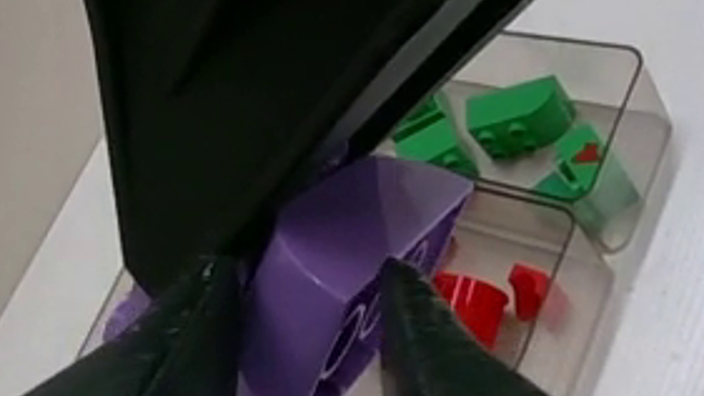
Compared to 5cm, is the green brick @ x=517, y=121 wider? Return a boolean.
False
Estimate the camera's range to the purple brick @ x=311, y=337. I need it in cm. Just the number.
14.1
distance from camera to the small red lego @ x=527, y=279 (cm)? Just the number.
43.6
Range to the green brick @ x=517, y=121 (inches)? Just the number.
18.9
